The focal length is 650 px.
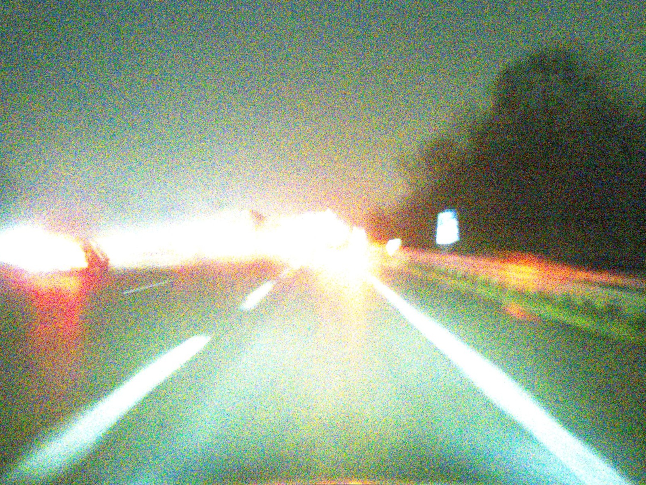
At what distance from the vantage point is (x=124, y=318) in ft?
41.3

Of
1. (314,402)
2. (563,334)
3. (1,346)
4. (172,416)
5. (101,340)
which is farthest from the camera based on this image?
(563,334)

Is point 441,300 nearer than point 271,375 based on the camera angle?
No

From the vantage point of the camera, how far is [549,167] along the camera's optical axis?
93.0 ft

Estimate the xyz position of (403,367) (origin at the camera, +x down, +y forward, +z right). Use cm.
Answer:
(148, 810, 100)

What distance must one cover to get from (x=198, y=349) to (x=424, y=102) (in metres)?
30.1

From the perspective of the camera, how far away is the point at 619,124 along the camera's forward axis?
22.3 meters

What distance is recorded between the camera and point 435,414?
5.95 meters

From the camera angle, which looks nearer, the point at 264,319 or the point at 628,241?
the point at 264,319

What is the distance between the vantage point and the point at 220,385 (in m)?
7.01

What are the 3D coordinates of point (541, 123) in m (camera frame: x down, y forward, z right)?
(-4.94, 28.20, 9.53)

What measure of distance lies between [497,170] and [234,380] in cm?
3150

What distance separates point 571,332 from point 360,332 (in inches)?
145

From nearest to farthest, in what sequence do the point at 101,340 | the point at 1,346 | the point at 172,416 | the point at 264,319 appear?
the point at 172,416, the point at 1,346, the point at 101,340, the point at 264,319

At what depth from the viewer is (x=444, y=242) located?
37491 mm

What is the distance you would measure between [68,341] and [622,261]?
1982 cm

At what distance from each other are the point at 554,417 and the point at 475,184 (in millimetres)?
32301

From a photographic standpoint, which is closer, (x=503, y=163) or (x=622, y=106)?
(x=622, y=106)

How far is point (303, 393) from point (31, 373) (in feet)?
10.9

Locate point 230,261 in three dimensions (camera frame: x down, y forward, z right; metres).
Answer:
(1.44, 53.06, -7.47)

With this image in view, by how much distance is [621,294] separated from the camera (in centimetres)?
1220

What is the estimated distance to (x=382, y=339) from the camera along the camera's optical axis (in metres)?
10.3

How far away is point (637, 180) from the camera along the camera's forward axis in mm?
23179
